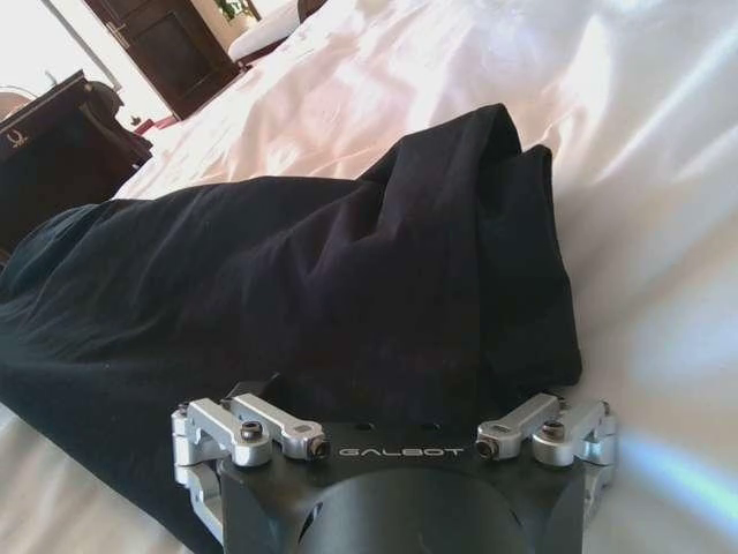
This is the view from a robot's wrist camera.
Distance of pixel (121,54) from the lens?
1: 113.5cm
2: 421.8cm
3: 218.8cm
2
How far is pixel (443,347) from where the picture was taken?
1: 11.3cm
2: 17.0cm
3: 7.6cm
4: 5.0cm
2
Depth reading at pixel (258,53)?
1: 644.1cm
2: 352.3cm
2
